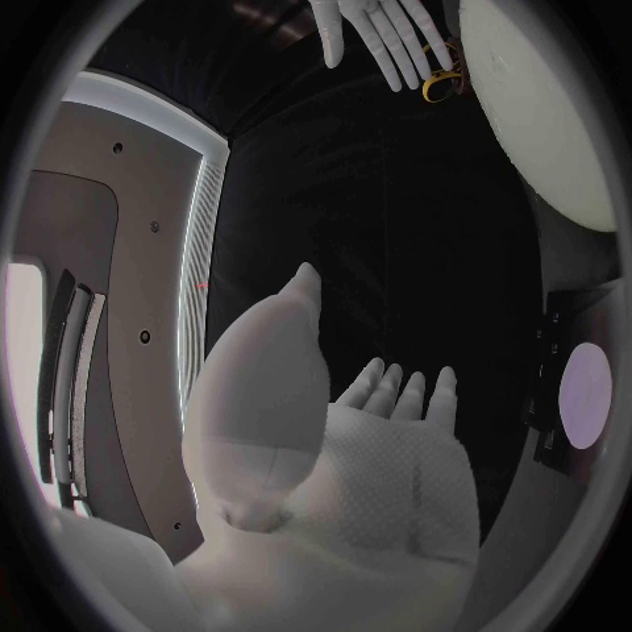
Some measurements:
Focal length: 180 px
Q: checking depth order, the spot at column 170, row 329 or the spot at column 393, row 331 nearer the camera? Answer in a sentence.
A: Comparing how far the spot at column 170, row 329 and the spot at column 393, row 331 are from the camera, the nearer is the spot at column 393, row 331.
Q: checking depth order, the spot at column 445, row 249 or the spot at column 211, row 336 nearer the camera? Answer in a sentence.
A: Comparing how far the spot at column 445, row 249 and the spot at column 211, row 336 are from the camera, the nearer is the spot at column 445, row 249.
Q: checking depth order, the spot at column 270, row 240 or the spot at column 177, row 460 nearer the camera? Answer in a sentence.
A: Comparing how far the spot at column 270, row 240 and the spot at column 177, row 460 are from the camera, the nearer is the spot at column 270, row 240.
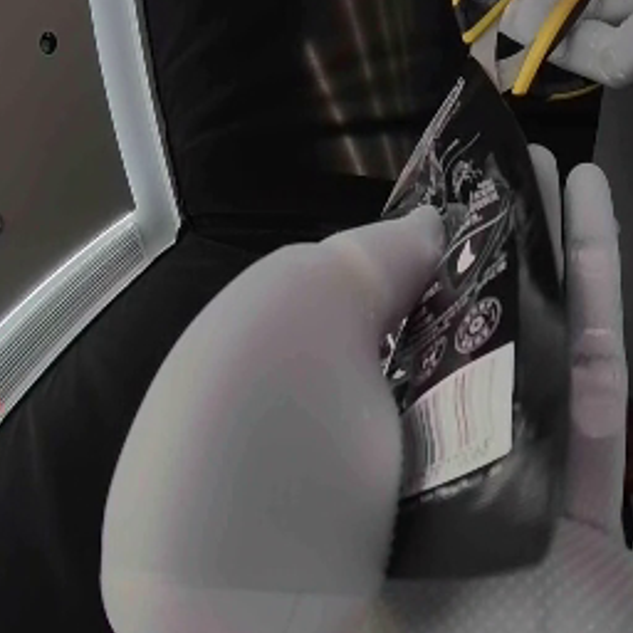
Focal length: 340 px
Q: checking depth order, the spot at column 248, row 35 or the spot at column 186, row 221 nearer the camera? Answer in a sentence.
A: Comparing how far the spot at column 248, row 35 and the spot at column 186, row 221 are from the camera, the nearer is the spot at column 248, row 35.
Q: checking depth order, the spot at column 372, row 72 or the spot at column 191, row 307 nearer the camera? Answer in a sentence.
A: Comparing how far the spot at column 372, row 72 and the spot at column 191, row 307 are from the camera, the nearer is the spot at column 372, row 72.
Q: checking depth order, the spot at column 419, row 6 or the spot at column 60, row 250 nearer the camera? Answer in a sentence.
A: Comparing how far the spot at column 419, row 6 and the spot at column 60, row 250 are from the camera, the nearer is the spot at column 419, row 6.
